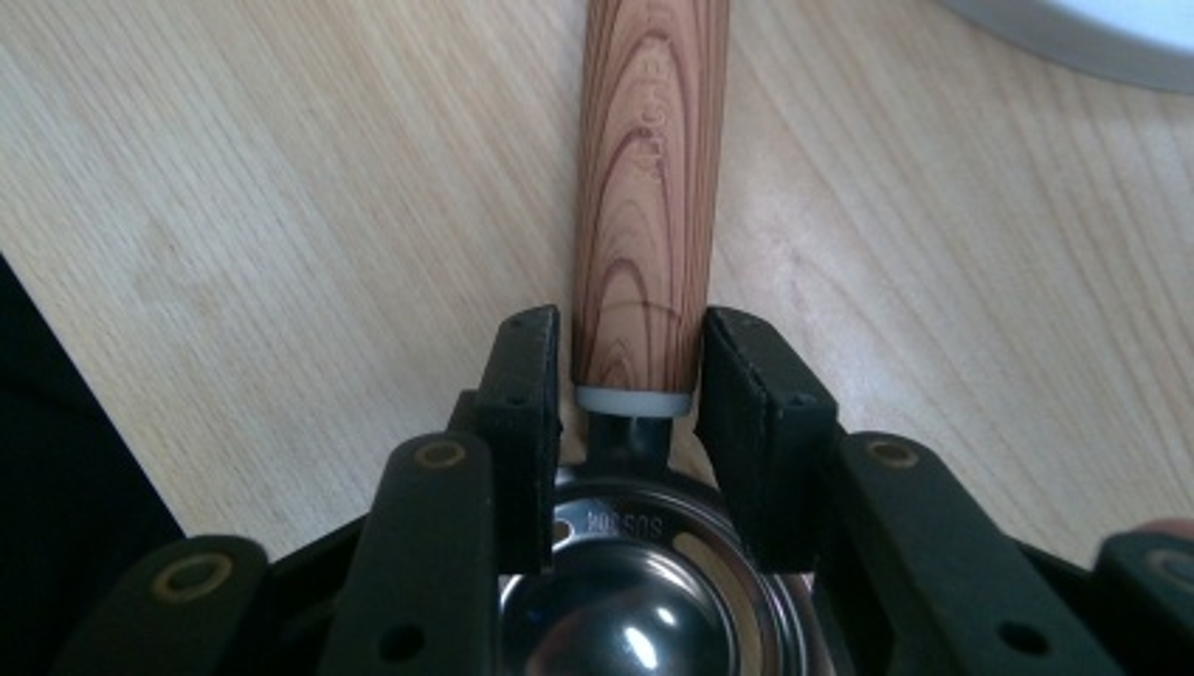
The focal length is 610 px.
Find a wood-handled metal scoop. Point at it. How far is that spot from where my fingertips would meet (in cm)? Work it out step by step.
Where the fingertips would meet: at (643, 384), depth ≈ 11.2 cm
Wood-handled metal scoop: at (651, 181), depth ≈ 8.7 cm
Ahead = object depth - fingertip depth = 8.7 - 11.2 = -2.5 cm
Right of the fingertips ≈ -0.1 cm
Down from the fingertips ≈ -3.1 cm
Straight-line distance = √(ahead² + right² + down²) = √((-2.5)² + (-0.1)² + (-3.1)²) = 4.0 cm
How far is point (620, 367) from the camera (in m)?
0.09
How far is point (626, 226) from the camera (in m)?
0.09
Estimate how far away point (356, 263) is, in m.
0.12
